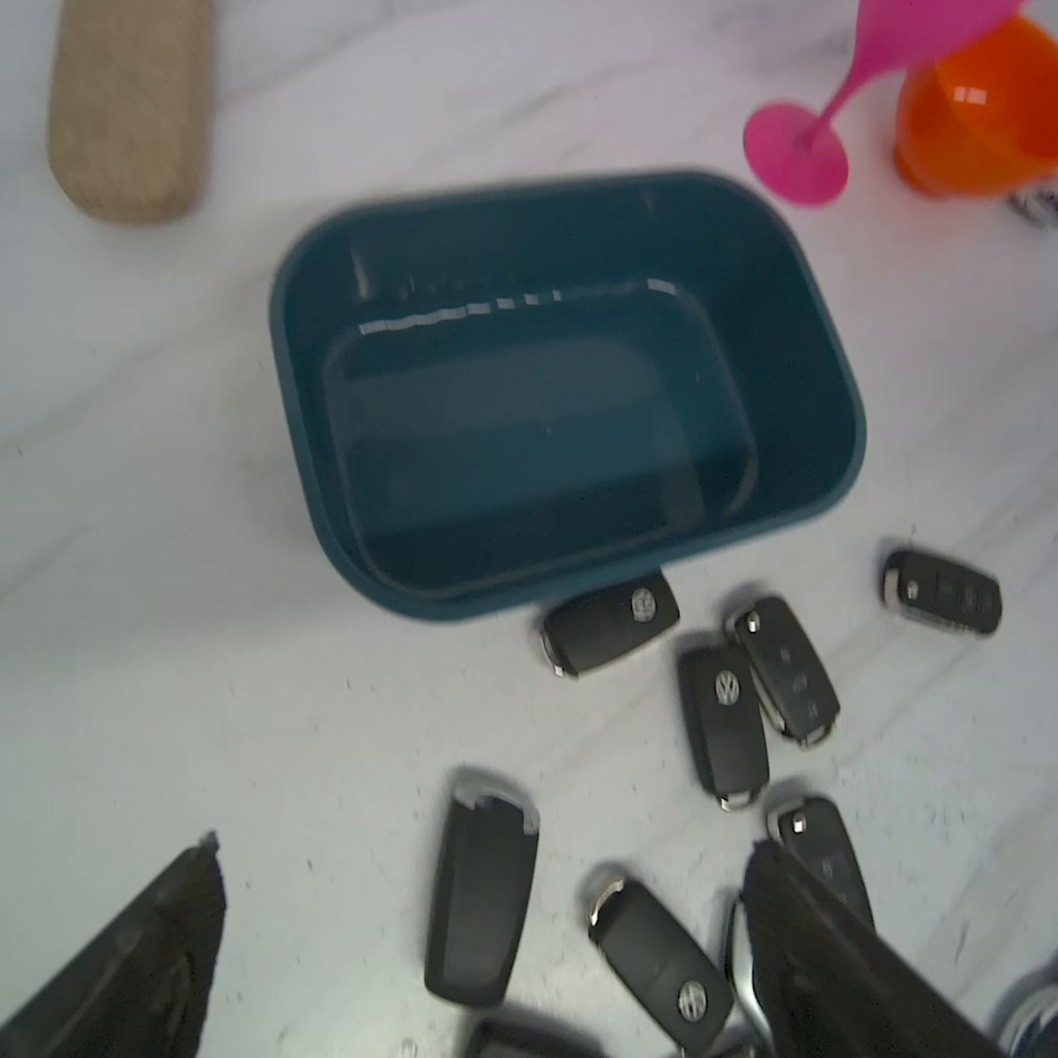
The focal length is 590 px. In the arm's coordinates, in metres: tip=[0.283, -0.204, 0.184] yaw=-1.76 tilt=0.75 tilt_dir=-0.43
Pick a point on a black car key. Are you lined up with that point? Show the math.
Black car key: pixel (597, 626)
Spot straight below the gripper: (373, 756)
Gap right in the picture ~ 0.098 m
Gap up in the picture ~ 0.052 m
Picture right, in the arm's axes = (cos(yaw), sin(yaw)) = (cos(-1.76), sin(-1.76)) = (-0.188, -0.982)
Picture up, in the arm's axes = (-sin(yaw), cos(yaw)) = (0.982, -0.188)
Move = gap right * picture right + gap up * picture up = 0.098 * (-0.188, -0.982) + 0.052 * (0.982, -0.188) = (0.033, -0.106) m
Target = tip + move = (0.283, -0.204) + (0.033, -0.106) = (0.316, -0.310) m
Distance to move = sqrt(0.033**2 + (-0.106)**2) = 0.111 m
Lined up (within 0.02 m)? 0.111 >= 0.02, so no
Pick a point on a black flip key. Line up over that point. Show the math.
Black flip key: pixel (715, 670)
Spot straight below the gripper: (373, 756)
Gap right in the picture ~ 0.154 m
Gap up in the picture ~ 0.034 m
Picture right, in the arm's axes = (cos(yaw), sin(yaw)) = (cos(-1.76), sin(-1.76)) = (-0.188, -0.982)
Picture up, in the arm's axes = (-sin(yaw), cos(yaw)) = (0.982, -0.188)
Move = gap right * picture right + gap up * picture up = 0.154 * (-0.188, -0.982) + 0.034 * (0.982, -0.188) = (0.004, -0.158) m
Target = tip + move = (0.283, -0.204) + (0.004, -0.158) = (0.287, -0.362) m
Distance to move = sqrt(0.004**2 + (-0.158)**2) = 0.158 m
Lined up to begin with (within 0.02 m)? 0.158 >= 0.02, so no
